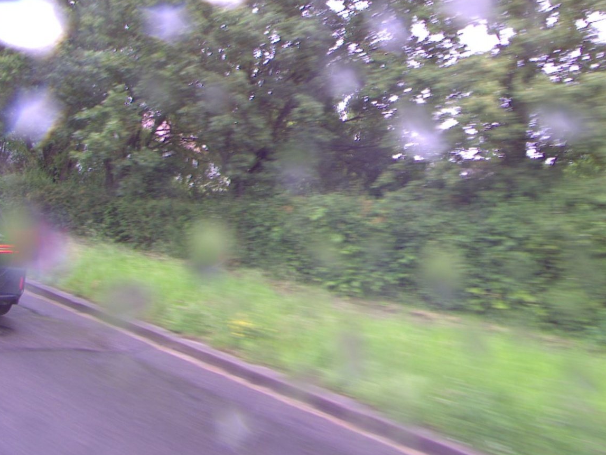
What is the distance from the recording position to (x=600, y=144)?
8.62 metres

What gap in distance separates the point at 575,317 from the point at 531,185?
2593 mm

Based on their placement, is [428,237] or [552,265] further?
[428,237]

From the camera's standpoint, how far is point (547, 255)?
8.58 metres

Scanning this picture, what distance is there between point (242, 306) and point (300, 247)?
539 cm

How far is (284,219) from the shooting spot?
1265 cm

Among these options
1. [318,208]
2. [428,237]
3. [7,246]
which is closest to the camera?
[7,246]

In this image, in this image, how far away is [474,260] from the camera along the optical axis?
9501 mm

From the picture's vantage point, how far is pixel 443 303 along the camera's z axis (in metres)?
9.93

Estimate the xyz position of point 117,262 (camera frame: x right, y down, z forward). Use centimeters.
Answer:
(-328, 61, 1003)

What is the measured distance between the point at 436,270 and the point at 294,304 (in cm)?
341

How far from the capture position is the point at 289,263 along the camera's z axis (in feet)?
41.4

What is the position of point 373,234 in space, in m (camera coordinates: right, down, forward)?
(1.52, 0.13, 11.02)

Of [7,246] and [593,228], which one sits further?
[593,228]

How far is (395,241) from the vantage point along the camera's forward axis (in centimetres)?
1063

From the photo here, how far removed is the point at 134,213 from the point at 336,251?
8.10 metres

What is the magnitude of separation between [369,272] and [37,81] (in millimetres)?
13007

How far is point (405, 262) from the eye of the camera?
406 inches

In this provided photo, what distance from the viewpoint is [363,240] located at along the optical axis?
11143mm

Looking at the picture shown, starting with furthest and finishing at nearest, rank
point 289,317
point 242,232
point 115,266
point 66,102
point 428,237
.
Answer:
1. point 66,102
2. point 242,232
3. point 428,237
4. point 115,266
5. point 289,317

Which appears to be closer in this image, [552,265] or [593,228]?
[593,228]

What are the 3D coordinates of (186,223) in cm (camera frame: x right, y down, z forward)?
(-317, -12, 1527)

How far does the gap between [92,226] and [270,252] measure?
8.10m
